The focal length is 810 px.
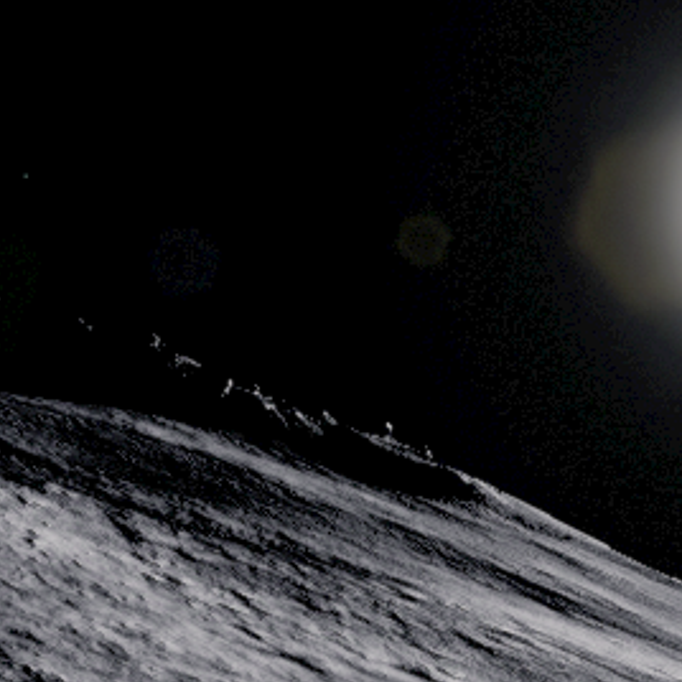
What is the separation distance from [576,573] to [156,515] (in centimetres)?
3503

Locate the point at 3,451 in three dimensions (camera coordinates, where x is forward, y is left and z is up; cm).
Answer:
(3388, 1393, -445)

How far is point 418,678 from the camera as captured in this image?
16648 mm

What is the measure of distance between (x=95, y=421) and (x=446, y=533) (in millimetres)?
22236

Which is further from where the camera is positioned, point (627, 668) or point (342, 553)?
point (342, 553)

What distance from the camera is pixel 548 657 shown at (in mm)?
23587

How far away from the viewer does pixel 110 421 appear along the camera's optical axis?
50.2m

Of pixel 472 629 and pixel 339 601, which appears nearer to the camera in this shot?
pixel 339 601

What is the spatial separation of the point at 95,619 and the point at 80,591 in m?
2.41

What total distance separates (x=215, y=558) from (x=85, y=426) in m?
22.4

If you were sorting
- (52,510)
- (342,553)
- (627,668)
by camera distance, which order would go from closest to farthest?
(52,510) → (627,668) → (342,553)

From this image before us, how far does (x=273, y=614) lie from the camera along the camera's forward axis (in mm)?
19326

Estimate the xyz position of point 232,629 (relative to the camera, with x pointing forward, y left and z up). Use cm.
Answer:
(1663, 215, -558)

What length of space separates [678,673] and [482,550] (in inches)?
778

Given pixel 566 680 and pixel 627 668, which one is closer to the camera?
pixel 566 680

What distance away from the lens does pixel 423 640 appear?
21.0m

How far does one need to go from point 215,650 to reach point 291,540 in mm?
19097

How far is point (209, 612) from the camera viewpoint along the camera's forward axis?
17.8 meters

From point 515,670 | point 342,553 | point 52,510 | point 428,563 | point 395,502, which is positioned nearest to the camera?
point 515,670

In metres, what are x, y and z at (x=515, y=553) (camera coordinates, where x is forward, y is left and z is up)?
(53.83, -10.95, -13.23)

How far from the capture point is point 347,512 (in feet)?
147

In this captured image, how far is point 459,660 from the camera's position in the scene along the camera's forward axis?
64.9 ft

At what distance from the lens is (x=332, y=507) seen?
1764 inches
